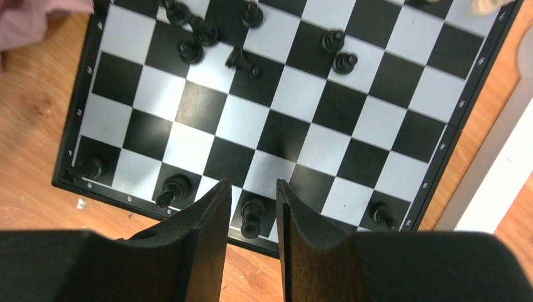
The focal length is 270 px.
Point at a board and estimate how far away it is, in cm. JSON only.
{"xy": [350, 134], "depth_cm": 19.9}
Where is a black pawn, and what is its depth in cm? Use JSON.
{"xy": [345, 61], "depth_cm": 18.1}
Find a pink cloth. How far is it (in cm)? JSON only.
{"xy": [24, 14], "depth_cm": 18.0}
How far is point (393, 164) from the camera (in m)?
0.202
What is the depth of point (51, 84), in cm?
20.9
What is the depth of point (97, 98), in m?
0.195
